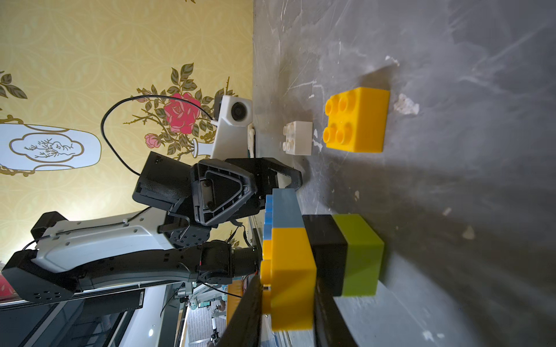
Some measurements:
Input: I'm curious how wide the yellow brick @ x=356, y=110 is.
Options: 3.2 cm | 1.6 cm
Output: 3.2 cm
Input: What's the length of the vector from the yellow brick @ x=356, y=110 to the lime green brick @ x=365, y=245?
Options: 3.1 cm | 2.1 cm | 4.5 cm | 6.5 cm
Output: 6.5 cm
